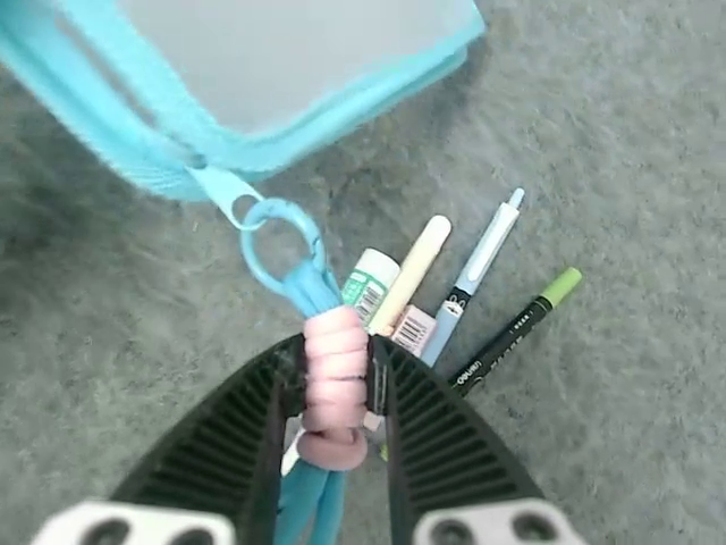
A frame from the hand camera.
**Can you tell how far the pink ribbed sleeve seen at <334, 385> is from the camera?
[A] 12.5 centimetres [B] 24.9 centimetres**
[A]

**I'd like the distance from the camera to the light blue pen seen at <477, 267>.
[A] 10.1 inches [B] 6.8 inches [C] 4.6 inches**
[A]

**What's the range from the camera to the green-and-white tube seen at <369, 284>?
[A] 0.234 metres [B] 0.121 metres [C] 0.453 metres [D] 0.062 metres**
[A]

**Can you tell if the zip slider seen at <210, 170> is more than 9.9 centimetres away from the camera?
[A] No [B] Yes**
[B]

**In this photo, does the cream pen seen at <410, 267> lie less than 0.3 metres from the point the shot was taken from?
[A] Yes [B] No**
[A]

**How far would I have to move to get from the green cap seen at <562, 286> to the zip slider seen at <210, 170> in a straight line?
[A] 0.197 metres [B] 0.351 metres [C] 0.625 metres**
[A]

